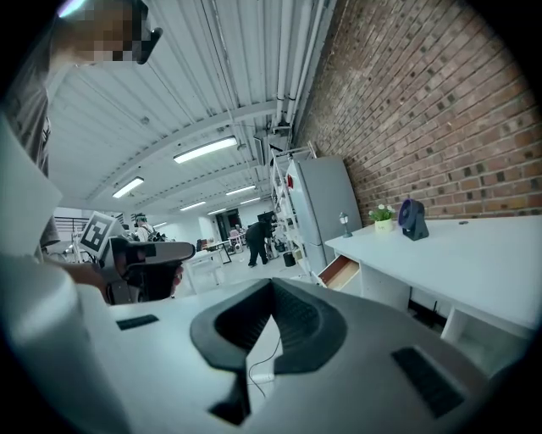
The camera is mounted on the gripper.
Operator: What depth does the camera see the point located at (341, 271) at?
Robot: In camera coordinates, the point located at (341, 271) has a depth of 0.86 m.
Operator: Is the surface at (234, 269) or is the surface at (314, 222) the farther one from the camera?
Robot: Of the two, the surface at (234, 269) and the surface at (314, 222), the farther is the surface at (234, 269).
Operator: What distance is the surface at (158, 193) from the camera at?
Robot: The scene depth at the surface at (158, 193) is 3.35 m.
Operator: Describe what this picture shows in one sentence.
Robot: A wide-angle view past a gripper's dark fingertips shows a large workshop-like room with a brick wall, a white desk holding a potted plant, a tall grey cabinet or fridge, and people in the room.
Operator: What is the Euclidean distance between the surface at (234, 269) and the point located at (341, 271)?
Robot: Measured in 3D, the distance from the surface at (234, 269) to the point located at (341, 271) is 2.84 m.
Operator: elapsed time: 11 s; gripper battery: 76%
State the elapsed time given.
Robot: 11 s
